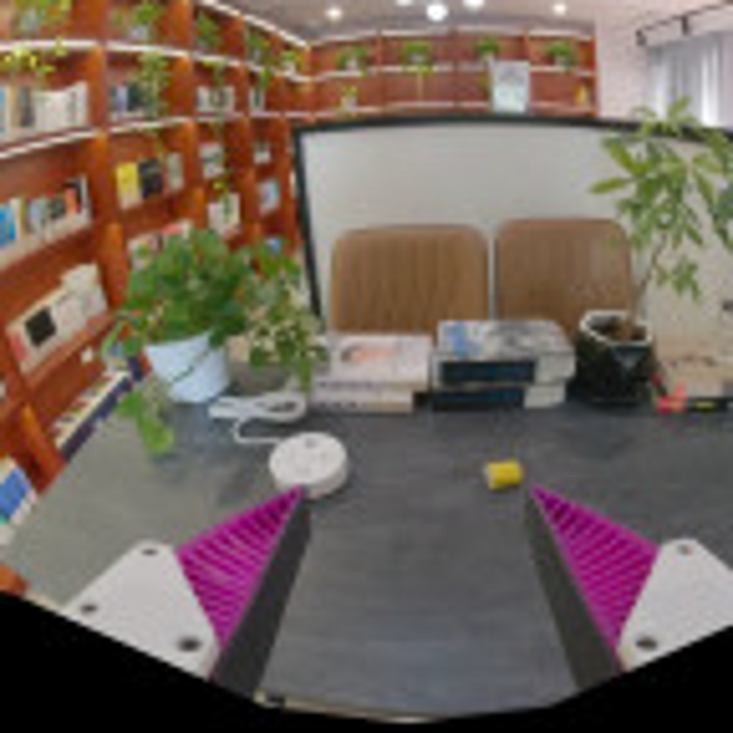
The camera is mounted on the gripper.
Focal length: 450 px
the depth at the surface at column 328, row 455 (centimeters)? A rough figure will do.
57 cm
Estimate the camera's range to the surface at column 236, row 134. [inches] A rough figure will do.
119 in
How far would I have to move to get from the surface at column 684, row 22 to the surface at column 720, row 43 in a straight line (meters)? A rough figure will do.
0.37 m
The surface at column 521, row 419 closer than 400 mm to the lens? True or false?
False
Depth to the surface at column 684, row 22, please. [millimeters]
2052 mm
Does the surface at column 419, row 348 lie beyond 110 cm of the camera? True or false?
False
